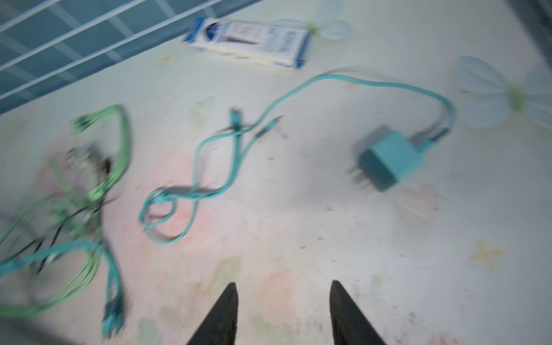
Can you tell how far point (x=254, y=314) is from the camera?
Around 20.8 cm.

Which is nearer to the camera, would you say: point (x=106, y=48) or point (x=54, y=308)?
Point (x=54, y=308), it seems.

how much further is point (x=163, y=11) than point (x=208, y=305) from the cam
Around 11.1 cm deeper.

